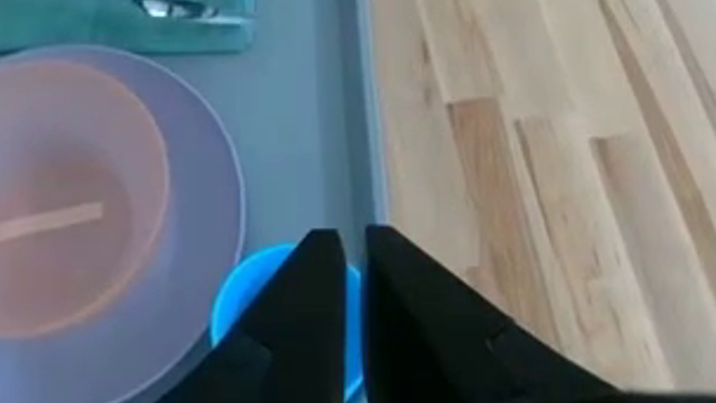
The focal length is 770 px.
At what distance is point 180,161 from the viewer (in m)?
0.495

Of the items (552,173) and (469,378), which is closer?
(469,378)

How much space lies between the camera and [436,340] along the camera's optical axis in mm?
71

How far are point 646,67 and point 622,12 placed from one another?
0.049 meters

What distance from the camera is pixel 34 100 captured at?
484 mm

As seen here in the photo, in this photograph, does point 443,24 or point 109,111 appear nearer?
point 109,111

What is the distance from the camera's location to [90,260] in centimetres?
47.8

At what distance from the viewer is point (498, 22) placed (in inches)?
22.65

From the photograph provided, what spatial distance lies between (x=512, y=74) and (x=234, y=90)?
7.97 inches

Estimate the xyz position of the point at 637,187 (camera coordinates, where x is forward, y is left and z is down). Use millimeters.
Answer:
(532, -185, -11)

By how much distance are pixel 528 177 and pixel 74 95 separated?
0.312 m

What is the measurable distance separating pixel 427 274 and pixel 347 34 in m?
0.484

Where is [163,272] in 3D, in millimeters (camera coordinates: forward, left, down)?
(472, 123, 44)

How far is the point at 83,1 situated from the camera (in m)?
0.553

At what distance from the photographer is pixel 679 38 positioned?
576mm

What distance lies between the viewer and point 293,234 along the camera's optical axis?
502mm

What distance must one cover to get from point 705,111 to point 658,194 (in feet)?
0.251

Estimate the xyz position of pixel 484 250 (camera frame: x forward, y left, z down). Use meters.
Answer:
(0.510, -0.080, 0.031)

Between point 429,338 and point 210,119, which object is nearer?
point 429,338

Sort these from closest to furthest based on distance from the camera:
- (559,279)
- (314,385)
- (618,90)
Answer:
(314,385) → (559,279) → (618,90)

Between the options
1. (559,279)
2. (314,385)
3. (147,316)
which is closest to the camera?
(314,385)

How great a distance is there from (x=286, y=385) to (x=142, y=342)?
41.2 cm

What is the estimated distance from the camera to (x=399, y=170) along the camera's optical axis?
1.729 feet
